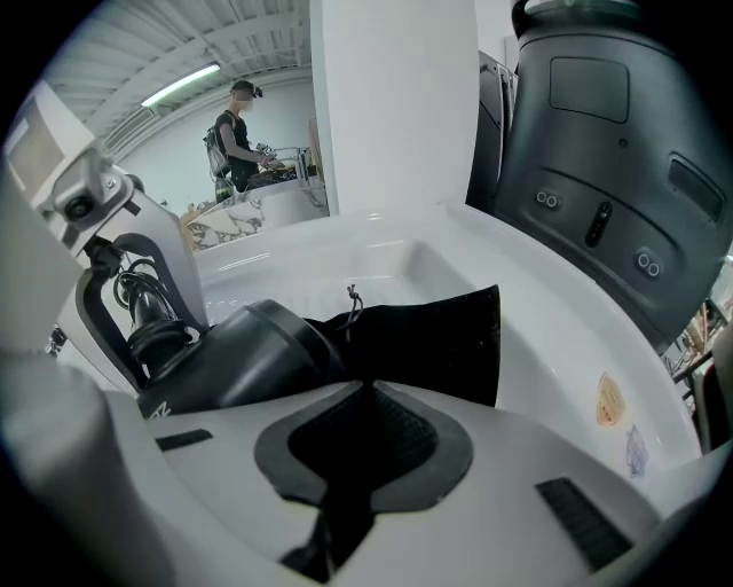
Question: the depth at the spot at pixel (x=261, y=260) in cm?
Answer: 18.7

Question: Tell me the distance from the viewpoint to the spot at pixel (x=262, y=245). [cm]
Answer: 19.8

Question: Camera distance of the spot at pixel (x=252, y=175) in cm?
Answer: 95.5

